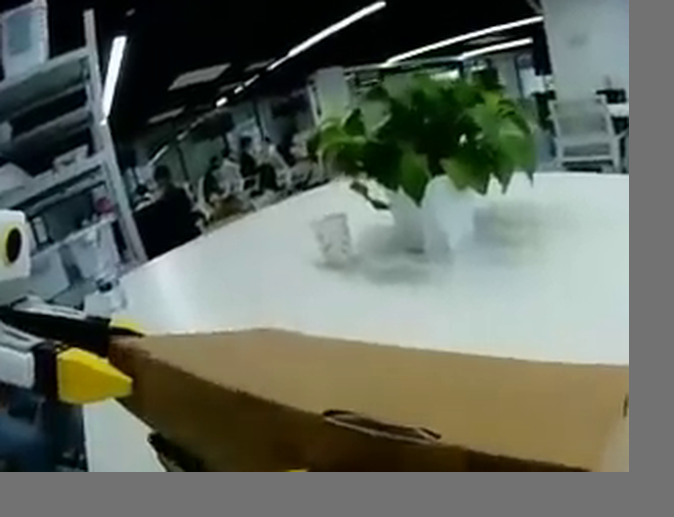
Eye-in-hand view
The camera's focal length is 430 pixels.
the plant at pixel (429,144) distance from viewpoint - 0.62 m.
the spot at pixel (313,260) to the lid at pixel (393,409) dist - 0.77 m.
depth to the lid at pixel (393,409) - 0.12 m.
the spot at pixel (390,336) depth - 0.49 m.
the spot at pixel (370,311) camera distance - 0.57 m.
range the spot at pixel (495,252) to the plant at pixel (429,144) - 0.20 m.
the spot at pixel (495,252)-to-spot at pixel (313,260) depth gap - 0.26 m.
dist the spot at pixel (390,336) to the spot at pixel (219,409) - 0.36 m.
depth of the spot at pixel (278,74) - 6.18 m.
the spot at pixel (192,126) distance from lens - 6.15 m.
